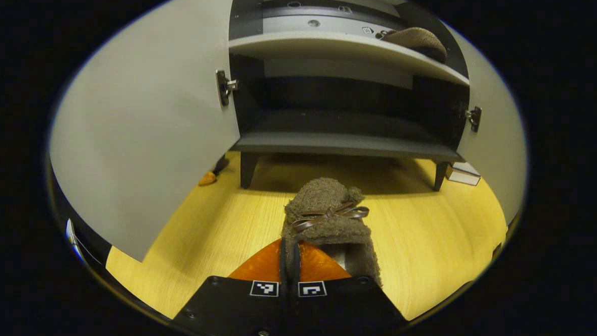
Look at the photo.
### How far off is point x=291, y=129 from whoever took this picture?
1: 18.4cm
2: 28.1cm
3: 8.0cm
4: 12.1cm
2

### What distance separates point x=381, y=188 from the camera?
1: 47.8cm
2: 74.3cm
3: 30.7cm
3

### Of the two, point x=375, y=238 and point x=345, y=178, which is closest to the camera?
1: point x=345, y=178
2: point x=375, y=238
2

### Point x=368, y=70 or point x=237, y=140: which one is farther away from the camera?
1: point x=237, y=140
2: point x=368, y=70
2

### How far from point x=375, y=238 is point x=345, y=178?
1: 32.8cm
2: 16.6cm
2

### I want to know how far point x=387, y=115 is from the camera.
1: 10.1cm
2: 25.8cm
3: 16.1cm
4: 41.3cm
4

